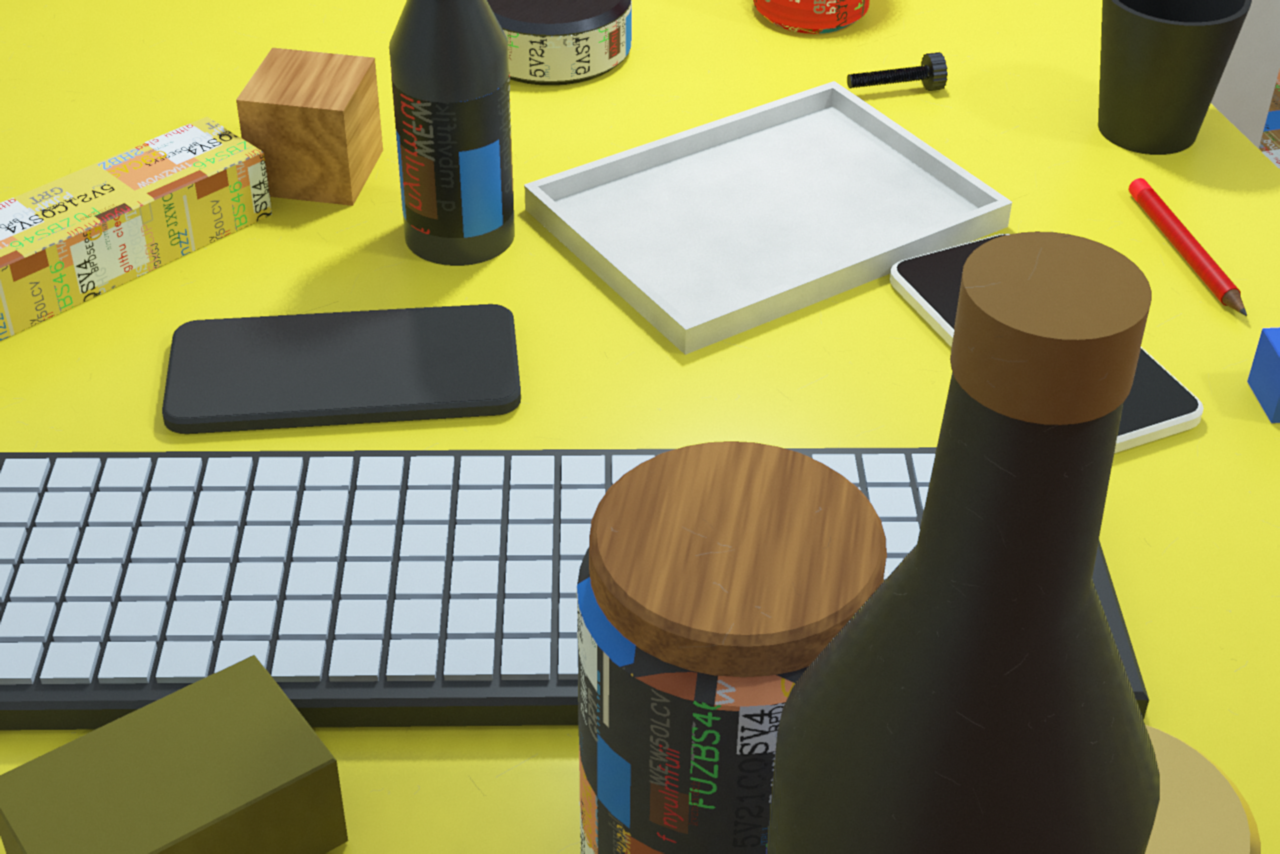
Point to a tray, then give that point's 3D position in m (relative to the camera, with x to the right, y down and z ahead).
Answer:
[762,213], at (0.057, -0.099, 0.851)

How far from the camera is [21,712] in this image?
0.603 m

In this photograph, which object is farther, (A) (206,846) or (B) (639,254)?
(B) (639,254)

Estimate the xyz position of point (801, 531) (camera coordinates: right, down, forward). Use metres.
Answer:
(0.042, 0.027, 0.477)

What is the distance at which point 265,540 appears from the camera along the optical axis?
65.8 centimetres

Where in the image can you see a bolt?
(925, 73)

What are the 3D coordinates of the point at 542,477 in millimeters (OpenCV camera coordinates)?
(-36, 19, 686)

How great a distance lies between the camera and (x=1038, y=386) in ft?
0.949

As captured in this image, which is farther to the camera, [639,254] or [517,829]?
[639,254]

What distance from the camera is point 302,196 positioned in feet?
2.820

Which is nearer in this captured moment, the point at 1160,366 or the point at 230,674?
the point at 230,674

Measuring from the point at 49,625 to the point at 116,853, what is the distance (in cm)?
12.8

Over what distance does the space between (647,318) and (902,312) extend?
4.37 inches

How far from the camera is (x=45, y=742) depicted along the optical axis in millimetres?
607

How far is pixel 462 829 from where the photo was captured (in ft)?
1.909

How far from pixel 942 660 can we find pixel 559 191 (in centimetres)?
55.8

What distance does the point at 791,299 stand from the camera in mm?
792

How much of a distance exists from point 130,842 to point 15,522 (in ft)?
0.590

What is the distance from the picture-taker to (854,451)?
704mm
